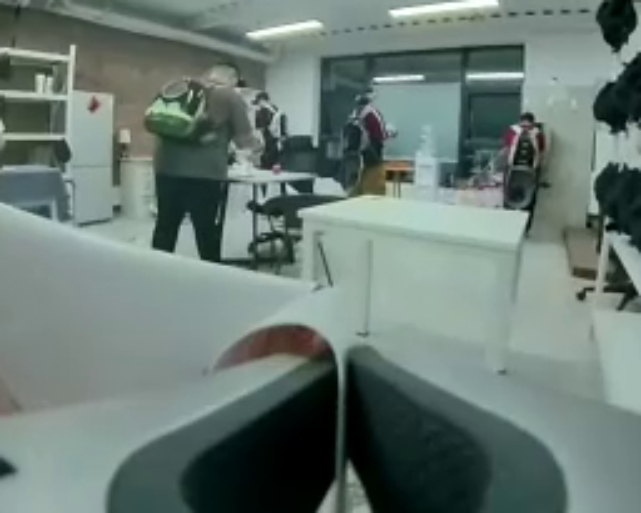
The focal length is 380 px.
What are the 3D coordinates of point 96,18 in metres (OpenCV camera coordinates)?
(-2.660, -2.583, 3.437)

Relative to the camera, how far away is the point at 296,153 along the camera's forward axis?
10.749 feet

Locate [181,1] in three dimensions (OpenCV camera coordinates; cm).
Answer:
(-176.3, -299.9, 375.4)

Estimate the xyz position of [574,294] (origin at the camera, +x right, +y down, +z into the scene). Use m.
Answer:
(1.791, 0.336, 2.403)

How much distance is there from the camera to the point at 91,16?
11.023 feet

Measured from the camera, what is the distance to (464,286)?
2.672 metres

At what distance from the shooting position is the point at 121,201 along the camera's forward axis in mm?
4277

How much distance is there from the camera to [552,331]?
196.4 cm

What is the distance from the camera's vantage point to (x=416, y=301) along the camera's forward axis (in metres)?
2.461

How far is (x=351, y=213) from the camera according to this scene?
1.342 meters

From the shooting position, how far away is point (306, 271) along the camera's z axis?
1428 millimetres

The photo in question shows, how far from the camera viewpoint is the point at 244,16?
12.906ft
